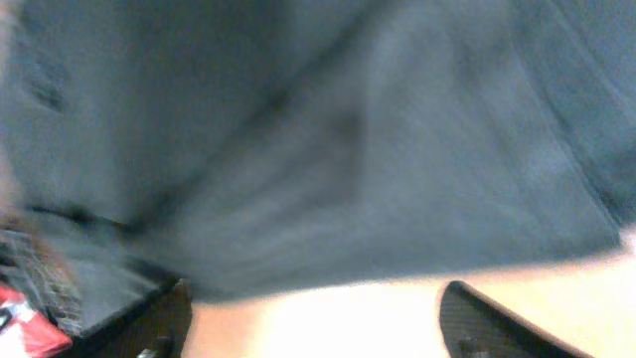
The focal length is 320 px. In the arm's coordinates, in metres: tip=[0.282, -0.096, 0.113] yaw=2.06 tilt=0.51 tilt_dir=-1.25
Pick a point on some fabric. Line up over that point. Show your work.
Fabric: at (308, 143)
Spot straight below the gripper: (414, 174)
Offset right in the image ≈ -0.075 m
Offset up in the image ≈ 0.010 m
Image right, in the arm's axes = (cos(yaw), sin(yaw)) = (cos(2.06), sin(2.06)) = (-0.470, 0.883)
Image up, in the arm's axes = (-sin(yaw), cos(yaw)) = (-0.883, -0.470)
Move = offset right * image right + offset up * image up = -0.075 * (-0.470, 0.883) + 0.010 * (-0.883, -0.470) = (0.026, -0.071) m
Goal = tip + move = (0.282, -0.096) + (0.026, -0.071) = (0.308, -0.167) m
Distance to move = sqrt(0.026^2 + (-0.071)^2) = 0.076 m
Already lined up (within 0.02 m)? 0.076 >= 0.02, so no
